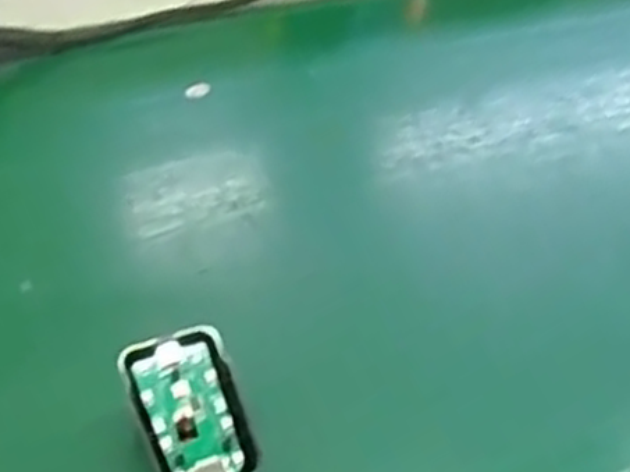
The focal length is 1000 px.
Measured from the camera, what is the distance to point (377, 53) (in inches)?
30.21

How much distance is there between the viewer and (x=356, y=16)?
75.1cm

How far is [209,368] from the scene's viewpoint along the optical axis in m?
0.43

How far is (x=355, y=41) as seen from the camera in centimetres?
75.2

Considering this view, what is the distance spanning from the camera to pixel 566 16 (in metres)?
0.79

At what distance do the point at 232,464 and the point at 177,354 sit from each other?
0.175 ft

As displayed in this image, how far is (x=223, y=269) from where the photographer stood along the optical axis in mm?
697

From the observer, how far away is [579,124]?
0.63 meters

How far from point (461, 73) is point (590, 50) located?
0.10 meters

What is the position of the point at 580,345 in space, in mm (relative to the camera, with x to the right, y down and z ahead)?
(176, 73, 660)

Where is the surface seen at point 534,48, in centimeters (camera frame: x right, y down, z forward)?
(17.2, -14.7, 78.7)

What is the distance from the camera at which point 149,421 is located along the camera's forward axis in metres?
0.42

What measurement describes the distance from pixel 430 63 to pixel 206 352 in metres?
0.42

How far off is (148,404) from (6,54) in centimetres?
30.7

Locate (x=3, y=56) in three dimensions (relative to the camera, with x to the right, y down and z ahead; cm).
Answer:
(-19.3, -11.1, 63.3)

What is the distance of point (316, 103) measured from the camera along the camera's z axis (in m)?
0.72
